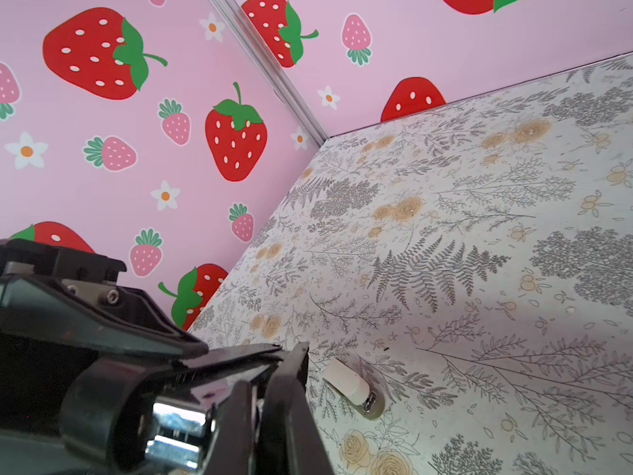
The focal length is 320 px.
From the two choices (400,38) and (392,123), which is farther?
(392,123)

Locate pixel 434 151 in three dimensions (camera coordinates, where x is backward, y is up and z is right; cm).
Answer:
(-55.1, 13.2, 18.6)

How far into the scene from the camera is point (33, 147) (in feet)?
1.71

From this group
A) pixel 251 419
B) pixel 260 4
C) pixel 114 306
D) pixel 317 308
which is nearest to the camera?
pixel 251 419

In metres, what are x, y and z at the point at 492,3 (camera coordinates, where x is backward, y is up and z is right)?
(-0.496, 0.322, 0.253)

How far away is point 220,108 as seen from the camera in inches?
29.29

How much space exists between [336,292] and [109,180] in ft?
1.65

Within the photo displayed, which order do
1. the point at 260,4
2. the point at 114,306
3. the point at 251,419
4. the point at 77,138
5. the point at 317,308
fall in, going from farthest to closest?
the point at 260,4 > the point at 77,138 > the point at 317,308 > the point at 114,306 > the point at 251,419

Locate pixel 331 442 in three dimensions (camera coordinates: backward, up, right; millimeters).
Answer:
(-342, -191, 12)

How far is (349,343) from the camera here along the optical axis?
0.41 metres

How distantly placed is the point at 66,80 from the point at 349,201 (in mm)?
585

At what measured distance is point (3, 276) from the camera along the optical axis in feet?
0.40

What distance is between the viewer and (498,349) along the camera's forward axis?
311mm

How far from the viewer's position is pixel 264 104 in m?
0.82

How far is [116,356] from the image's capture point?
4.28 inches

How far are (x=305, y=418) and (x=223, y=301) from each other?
0.61 m

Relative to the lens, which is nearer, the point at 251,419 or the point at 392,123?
the point at 251,419

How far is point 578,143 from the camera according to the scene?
0.40 m

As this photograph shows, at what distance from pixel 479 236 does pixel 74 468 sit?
15.77 inches

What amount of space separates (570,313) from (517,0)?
0.41m

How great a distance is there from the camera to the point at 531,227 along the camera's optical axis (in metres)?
0.37

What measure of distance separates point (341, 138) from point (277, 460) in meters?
0.80

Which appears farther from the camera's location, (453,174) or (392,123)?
(392,123)
